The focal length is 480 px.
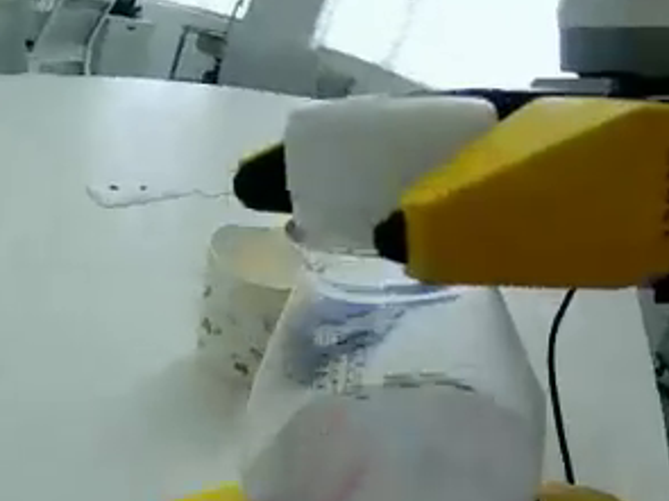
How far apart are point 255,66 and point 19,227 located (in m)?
1.548

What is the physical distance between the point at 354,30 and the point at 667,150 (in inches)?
122.06

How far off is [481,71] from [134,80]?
2070 mm

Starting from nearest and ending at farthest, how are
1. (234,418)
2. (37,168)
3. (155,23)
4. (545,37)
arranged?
(234,418)
(37,168)
(545,37)
(155,23)

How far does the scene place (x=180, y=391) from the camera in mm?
261

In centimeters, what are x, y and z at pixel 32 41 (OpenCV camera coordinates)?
(-169.8, -115.0, 206.6)

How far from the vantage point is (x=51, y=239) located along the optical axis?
13.66 inches

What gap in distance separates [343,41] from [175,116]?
93.00 inches

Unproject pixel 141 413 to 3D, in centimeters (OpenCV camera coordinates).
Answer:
(-10.7, 8.6, 23.4)

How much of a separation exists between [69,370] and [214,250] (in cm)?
11.3

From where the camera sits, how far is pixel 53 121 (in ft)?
1.940

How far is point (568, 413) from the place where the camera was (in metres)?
0.365

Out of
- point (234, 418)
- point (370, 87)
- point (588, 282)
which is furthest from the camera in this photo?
point (370, 87)

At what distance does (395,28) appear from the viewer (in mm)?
2693

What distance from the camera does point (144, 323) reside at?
0.302 meters

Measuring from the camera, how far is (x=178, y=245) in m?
0.410

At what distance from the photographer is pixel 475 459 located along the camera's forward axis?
0.068 m

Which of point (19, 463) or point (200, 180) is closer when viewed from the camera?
point (19, 463)

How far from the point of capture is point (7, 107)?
0.586 meters

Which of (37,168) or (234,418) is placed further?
(37,168)

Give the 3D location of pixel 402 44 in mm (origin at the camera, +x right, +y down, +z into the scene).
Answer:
(383, -1258, 2691)

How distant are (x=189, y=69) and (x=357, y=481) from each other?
355.9 cm

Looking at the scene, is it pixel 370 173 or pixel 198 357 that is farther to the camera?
pixel 198 357
